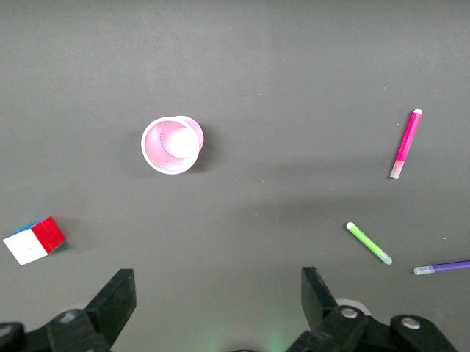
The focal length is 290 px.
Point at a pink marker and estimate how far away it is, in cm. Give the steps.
Location: (416, 114)
Edge pixels: (394, 178), (418, 109)
Span in the image = √((418 - 394)² + (178 - 109)²) = 73 px
Real span ≈ 13.4 cm
Distance = focal length · real span / span in the image = 290 · 13.4 / 73 = 53.2 cm
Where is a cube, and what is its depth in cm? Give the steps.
Location: (40, 237)
Edge pixels: (25, 226), (45, 256)
Span in the image = √((45 - 25)² + (256 - 226)²) = 36 px
Real span ≈ 6.9 cm
Distance = focal length · real span / span in the image = 290 · 6.9 / 36 = 55.6 cm
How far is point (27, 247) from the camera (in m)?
0.531
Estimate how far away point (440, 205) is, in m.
0.574
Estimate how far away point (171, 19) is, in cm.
48.0
